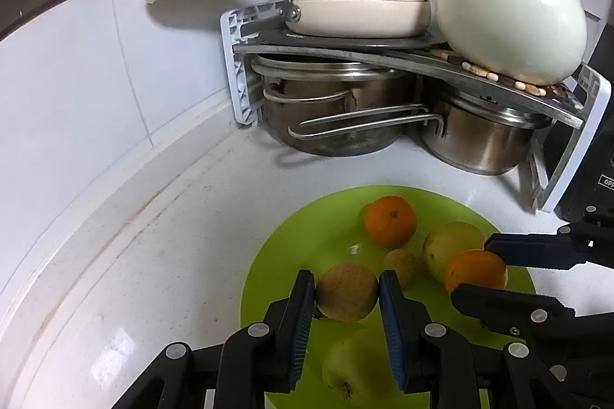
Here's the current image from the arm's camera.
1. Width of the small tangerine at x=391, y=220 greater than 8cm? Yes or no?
No
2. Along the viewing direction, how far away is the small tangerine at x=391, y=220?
20.4cm
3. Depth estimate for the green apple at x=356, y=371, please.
12.0cm
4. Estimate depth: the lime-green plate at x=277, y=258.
20.3cm
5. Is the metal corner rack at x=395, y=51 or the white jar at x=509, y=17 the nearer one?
The white jar
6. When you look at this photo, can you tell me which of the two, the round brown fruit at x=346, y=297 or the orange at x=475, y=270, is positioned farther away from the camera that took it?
The orange
